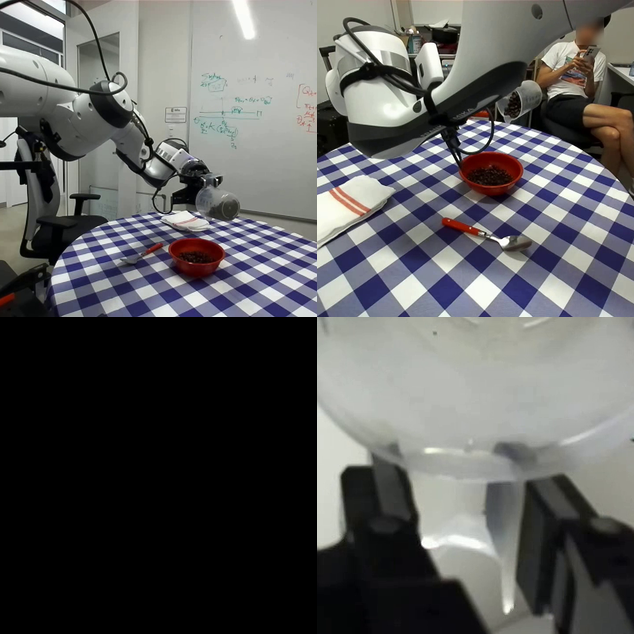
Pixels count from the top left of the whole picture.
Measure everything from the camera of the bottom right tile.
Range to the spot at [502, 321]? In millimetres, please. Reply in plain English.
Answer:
The camera sees the spot at [502, 321] at a depth of 199 mm.
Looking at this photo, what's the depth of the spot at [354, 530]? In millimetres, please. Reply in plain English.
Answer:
The distance between the lens and the spot at [354, 530] is 127 mm.
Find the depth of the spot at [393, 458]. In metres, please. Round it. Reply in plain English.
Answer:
From the lens, the spot at [393, 458] is about 0.16 m away.
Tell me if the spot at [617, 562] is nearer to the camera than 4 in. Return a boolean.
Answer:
false
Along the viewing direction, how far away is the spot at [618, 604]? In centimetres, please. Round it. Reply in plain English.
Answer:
The range from the camera to the spot at [618, 604] is 11 cm.
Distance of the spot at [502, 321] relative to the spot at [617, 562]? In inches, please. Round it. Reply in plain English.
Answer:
The Euclidean distance from the spot at [617, 562] to the spot at [502, 321] measures 4 in.
